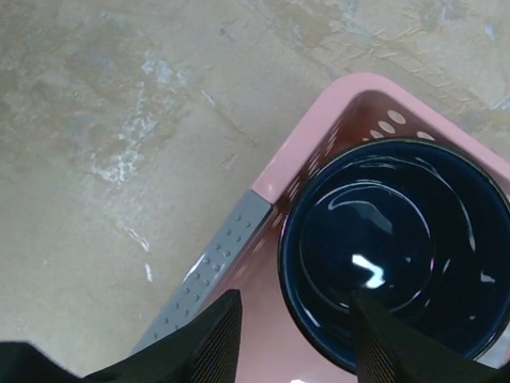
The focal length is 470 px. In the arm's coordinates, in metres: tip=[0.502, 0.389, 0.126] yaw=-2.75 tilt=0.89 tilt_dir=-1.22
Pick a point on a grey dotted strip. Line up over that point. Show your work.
Grey dotted strip: at (205, 271)
Spot straight below the gripper: (294, 289)
Offset right in the picture: about -0.032 m
Offset up in the picture: about 0.007 m
Picture right, in the arm's axes = (cos(yaw), sin(yaw)) = (cos(-2.75), sin(-2.75)) = (-0.924, -0.382)
Picture up, in the arm's axes = (-sin(yaw), cos(yaw)) = (0.382, -0.924)
Move = offset right * picture right + offset up * picture up = -0.032 * (-0.924, -0.382) + 0.007 * (0.382, -0.924) = (0.032, 0.006) m
New position = tip + move = (0.502, 0.389) + (0.032, 0.006) = (0.534, 0.395) m
Distance to move = sqrt(0.032^2 + 0.006^2) = 0.033 m
Lined up before the move (within 0.02 m)? 0.033 >= 0.02, so no
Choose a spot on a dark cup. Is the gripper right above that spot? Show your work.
Dark cup: at (402, 238)
Spot straight below the gripper: (294, 289)
Offset right in the picture: about 0.059 m
Offset up in the picture: about 0.019 m
Picture right, in the arm's axes = (cos(yaw), sin(yaw)) = (cos(-2.75), sin(-2.75)) = (-0.924, -0.382)
Picture up, in the arm's axes = (-sin(yaw), cos(yaw)) = (0.382, -0.924)
Move = offset right * picture right + offset up * picture up = 0.059 * (-0.924, -0.382) + 0.019 * (0.382, -0.924) = (-0.047, -0.040) m
New position = tip + move = (0.502, 0.389) + (-0.047, -0.040) = (0.455, 0.349) m
Distance to move = sqrt((-0.047)^2 + (-0.040)^2) = 0.062 m
Lined up (within 0.02 m)? 0.062 >= 0.02, so no
